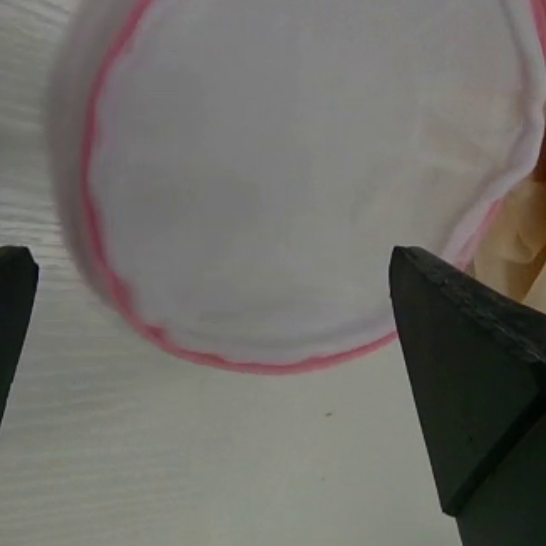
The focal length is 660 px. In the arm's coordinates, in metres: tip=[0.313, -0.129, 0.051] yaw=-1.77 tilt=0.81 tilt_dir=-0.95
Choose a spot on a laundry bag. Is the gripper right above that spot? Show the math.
Laundry bag: pixel (319, 86)
Spot straight below the gripper: (139, 214)
Error right in the picture ≈ 0.063 m
Error up in the picture ≈ 0.028 m
Picture right, in the arm's axes = (cos(yaw), sin(yaw)) = (cos(-1.77), sin(-1.77)) = (-0.198, -0.980)
Picture up, in the arm's axes = (-sin(yaw), cos(yaw)) = (0.980, -0.198)
Move = error right × picture right + error up × picture up = 0.063 × (-0.198, -0.980) + 0.028 × (0.980, -0.198) = (0.015, -0.067) m
Goal = tip + move = (0.313, -0.129) + (0.015, -0.067) = (0.328, -0.196) m
Length of the move = √(0.015² + (-0.067)²) = 0.069 m
Lined up (within 0.02 m)? 0.069 ≥ 0.02, so no
